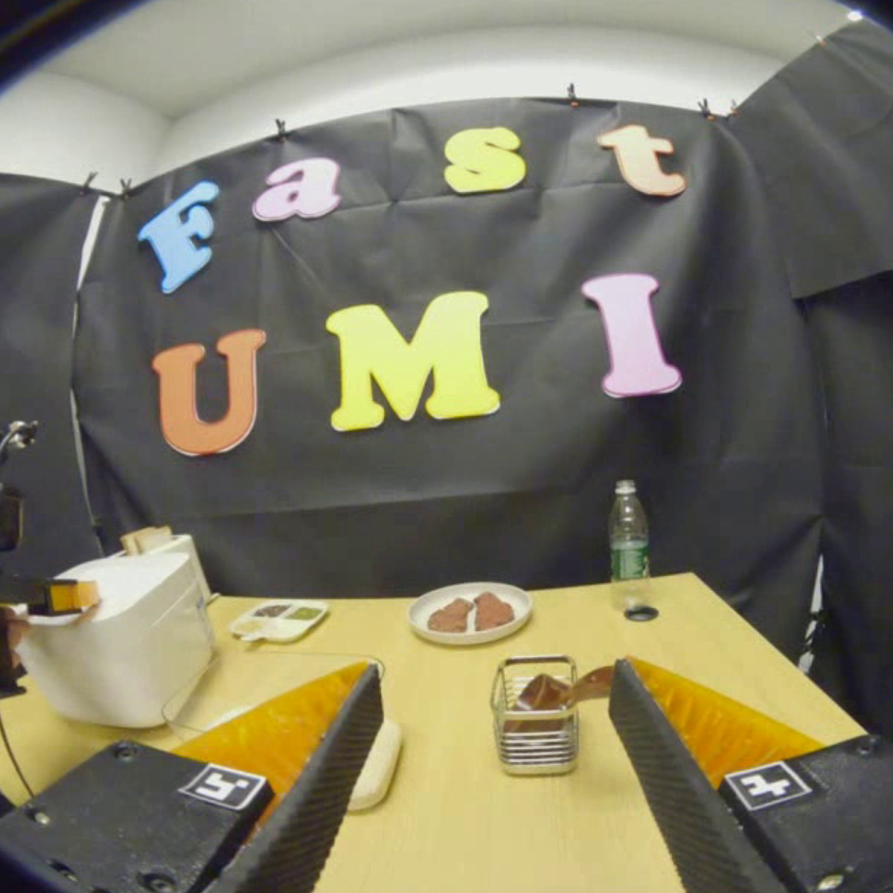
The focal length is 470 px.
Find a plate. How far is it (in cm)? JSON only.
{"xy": [451, 592], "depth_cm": 81.9}
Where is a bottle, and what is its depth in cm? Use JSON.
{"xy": [626, 512], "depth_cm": 69.8}
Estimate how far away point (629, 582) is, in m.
0.709
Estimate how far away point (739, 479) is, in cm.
90.6
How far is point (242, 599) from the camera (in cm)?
89.0
